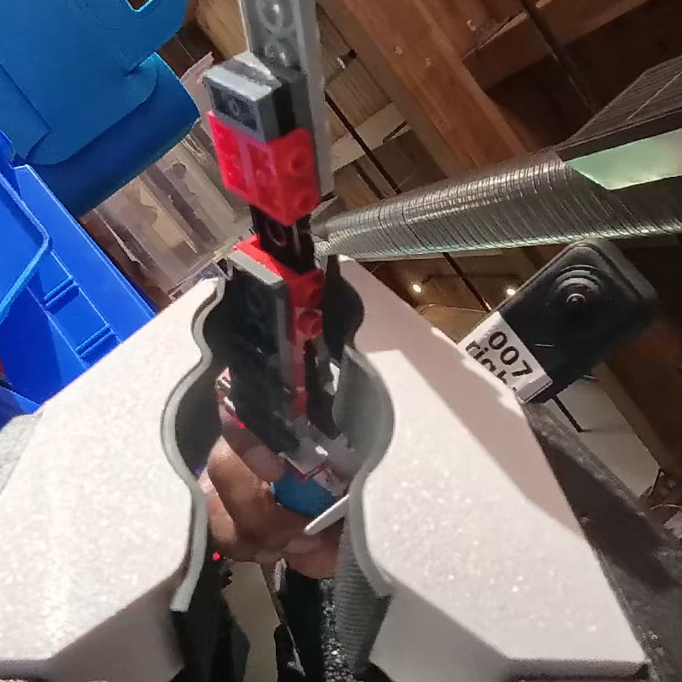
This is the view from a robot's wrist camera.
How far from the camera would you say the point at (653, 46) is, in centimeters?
Around 332 cm.

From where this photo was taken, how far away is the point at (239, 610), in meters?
Maybe 0.42 m.

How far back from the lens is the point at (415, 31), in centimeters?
Approximately 399 cm.

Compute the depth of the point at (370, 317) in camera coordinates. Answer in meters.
Roughly 0.12 m from the viewpoint.

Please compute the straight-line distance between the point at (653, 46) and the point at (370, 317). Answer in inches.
Just about 148 in.

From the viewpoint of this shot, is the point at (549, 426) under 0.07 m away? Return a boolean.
False

